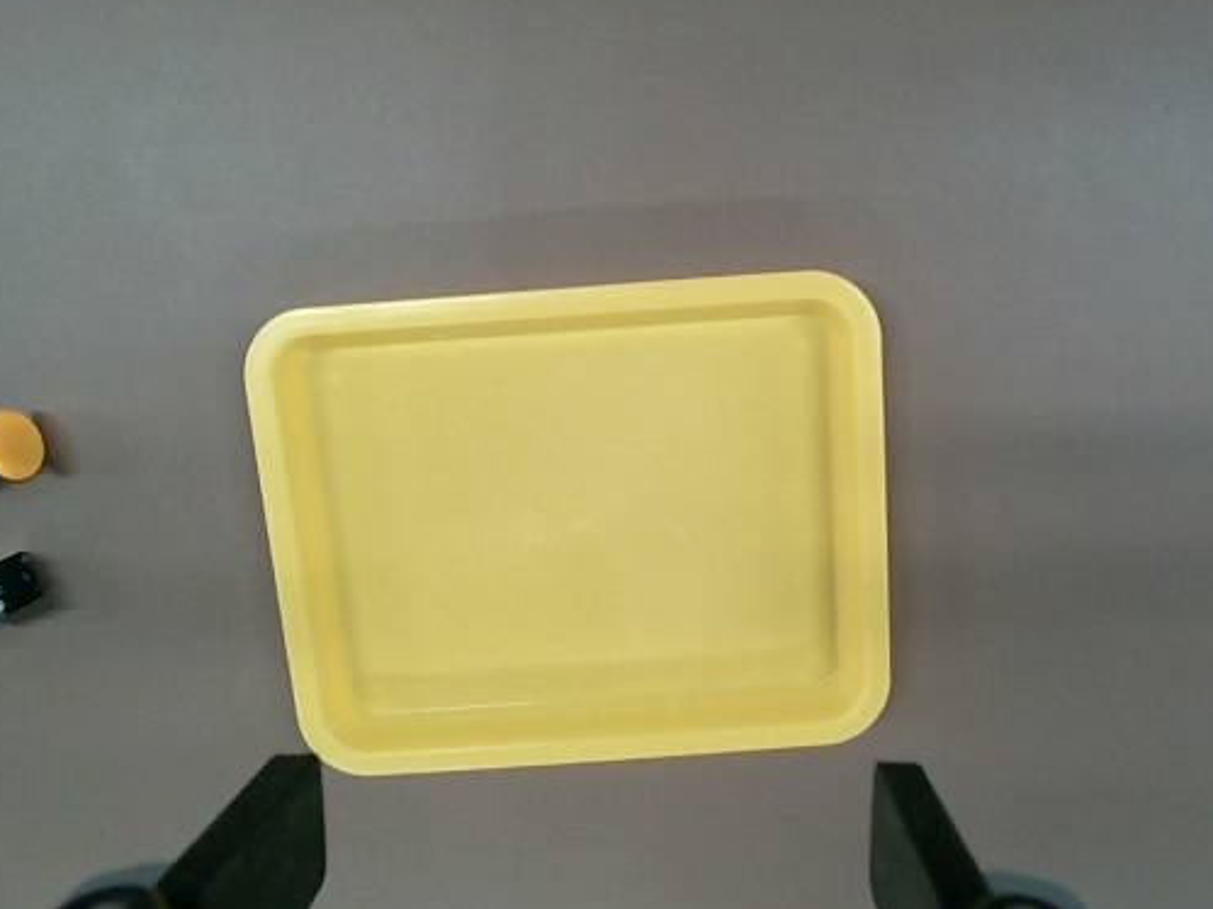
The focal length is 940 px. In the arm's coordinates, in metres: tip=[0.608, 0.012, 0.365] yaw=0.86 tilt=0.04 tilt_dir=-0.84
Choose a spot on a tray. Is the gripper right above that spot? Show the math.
Tray: at (574, 518)
Spot straight below the gripper: (647, 446)
Gap right in the image: about -0.041 m
Gap up in the image: about -0.042 m
Image right, in the arm's axes = (cos(yaw), sin(yaw)) = (cos(0.86), sin(0.86)) = (0.652, 0.758)
Image up, in the arm's axes = (-sin(yaw), cos(yaw)) = (-0.758, 0.652)
Move = gap right * image right + gap up * image up = -0.041 * (0.652, 0.758) + (-0.042) * (-0.758, 0.652) = (0.005, -0.058) m
Target = tip + move = (0.608, 0.012) + (0.005, -0.058) = (0.613, -0.046) m
Distance to move = sqrt(0.005^2 + (-0.058)^2) = 0.058 m
Lined up (within 0.02 m)? 0.058 >= 0.02, so no
